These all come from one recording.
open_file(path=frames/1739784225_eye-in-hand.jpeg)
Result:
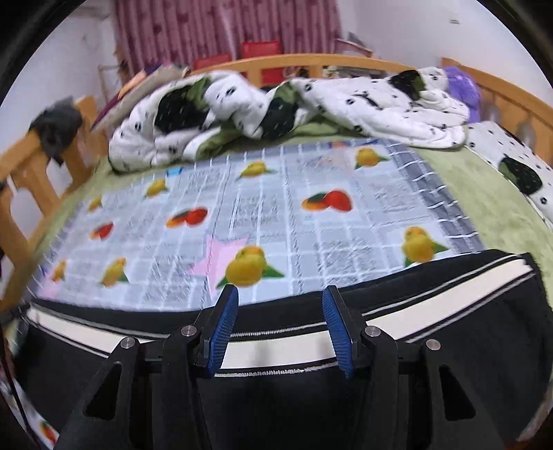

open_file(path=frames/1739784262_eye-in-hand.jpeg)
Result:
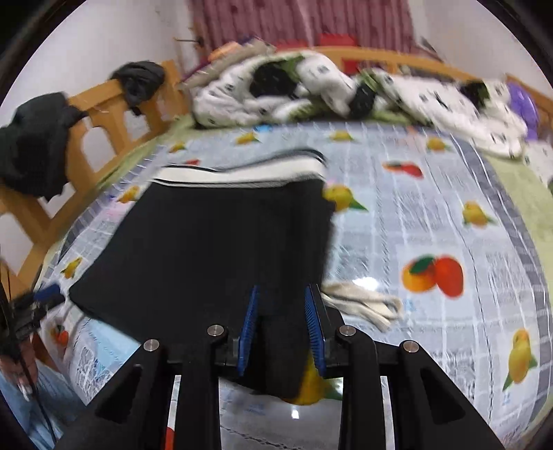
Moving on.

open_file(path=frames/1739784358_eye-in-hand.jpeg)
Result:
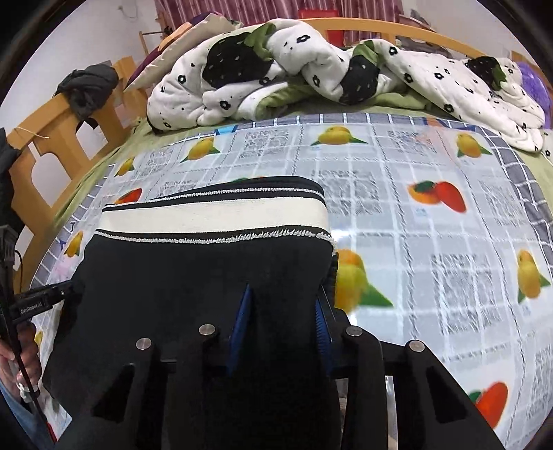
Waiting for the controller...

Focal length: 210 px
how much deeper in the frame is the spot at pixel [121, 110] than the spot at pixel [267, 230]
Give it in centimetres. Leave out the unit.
53.1

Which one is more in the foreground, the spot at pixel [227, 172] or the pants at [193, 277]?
pants at [193, 277]

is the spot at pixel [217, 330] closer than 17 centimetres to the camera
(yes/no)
yes

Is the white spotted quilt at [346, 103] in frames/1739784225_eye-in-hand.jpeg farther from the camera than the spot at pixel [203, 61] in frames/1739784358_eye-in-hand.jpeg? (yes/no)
yes

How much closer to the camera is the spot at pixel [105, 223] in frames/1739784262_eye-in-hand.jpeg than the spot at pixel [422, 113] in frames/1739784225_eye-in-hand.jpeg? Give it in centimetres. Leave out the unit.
19.9

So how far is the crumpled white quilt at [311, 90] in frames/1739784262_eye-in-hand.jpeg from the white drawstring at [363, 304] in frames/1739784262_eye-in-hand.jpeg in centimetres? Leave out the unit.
58.2

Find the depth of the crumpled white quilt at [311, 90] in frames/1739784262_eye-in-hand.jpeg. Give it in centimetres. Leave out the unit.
50.8

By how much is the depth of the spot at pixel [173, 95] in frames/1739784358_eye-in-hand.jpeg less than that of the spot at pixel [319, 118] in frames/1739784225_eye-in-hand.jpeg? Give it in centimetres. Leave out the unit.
14.8

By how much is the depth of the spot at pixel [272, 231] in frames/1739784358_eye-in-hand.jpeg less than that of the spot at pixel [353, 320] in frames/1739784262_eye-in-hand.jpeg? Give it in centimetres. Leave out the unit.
4.8

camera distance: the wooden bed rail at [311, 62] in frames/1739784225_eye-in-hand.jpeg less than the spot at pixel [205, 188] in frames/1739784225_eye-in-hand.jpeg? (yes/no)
no

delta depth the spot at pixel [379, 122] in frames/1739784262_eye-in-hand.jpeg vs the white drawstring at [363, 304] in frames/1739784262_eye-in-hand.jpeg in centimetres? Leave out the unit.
34.7

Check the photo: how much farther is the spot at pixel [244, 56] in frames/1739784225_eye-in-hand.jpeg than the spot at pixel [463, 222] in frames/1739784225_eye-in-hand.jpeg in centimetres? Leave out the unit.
117.7

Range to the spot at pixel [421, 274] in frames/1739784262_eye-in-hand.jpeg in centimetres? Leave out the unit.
19.5

